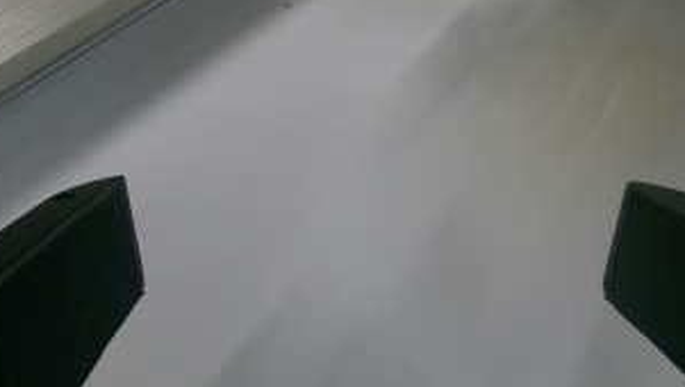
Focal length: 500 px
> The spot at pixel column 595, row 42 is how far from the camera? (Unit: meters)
Around 0.210 m.
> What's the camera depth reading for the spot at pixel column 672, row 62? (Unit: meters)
Close to 0.204 m.
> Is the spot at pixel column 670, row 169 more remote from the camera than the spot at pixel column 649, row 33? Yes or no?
no
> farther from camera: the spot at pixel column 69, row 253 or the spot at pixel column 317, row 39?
The spot at pixel column 317, row 39, I'd say.
